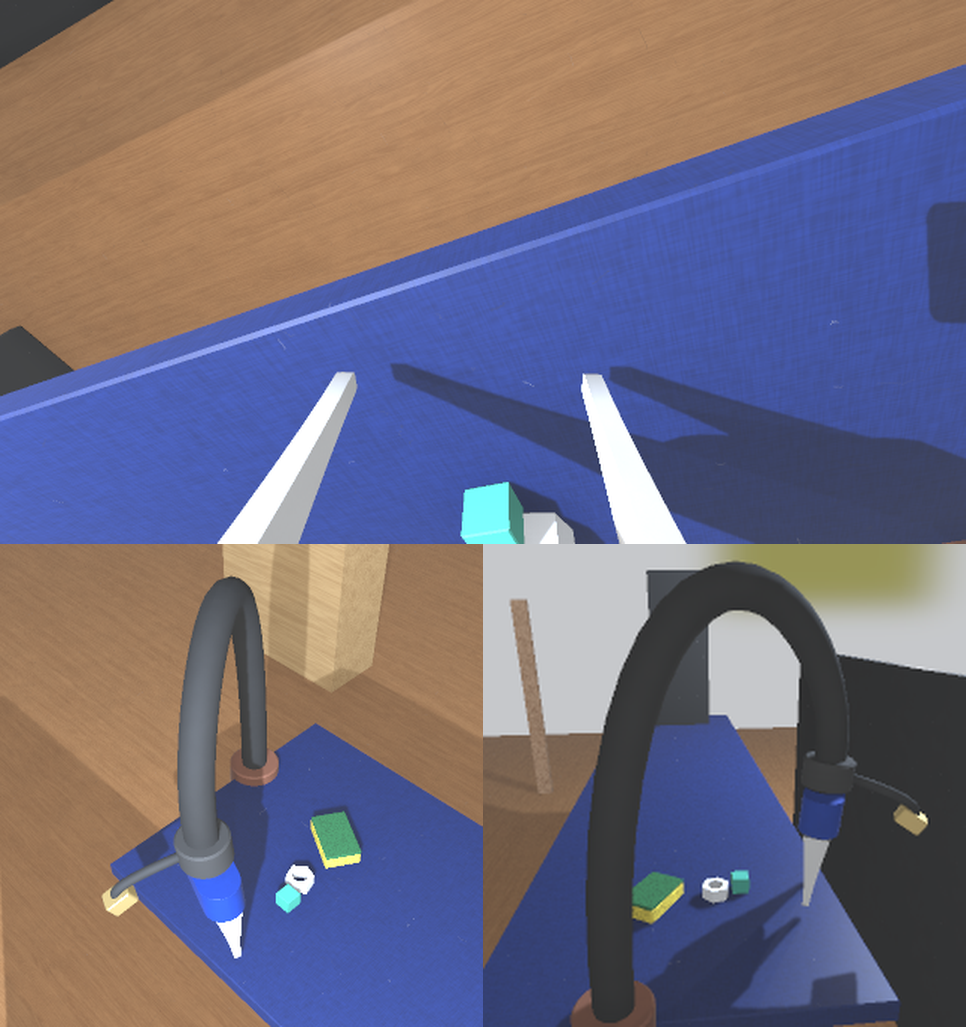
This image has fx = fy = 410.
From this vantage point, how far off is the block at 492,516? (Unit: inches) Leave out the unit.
8.6

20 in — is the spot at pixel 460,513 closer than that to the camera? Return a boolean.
True

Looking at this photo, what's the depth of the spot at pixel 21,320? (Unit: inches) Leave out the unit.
43.6

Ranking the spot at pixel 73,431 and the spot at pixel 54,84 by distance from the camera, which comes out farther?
spot at pixel 54,84

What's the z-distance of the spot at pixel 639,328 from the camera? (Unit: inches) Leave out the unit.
6.9

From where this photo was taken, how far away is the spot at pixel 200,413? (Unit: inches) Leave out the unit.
8.4

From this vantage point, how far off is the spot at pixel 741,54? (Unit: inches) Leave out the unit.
28.5

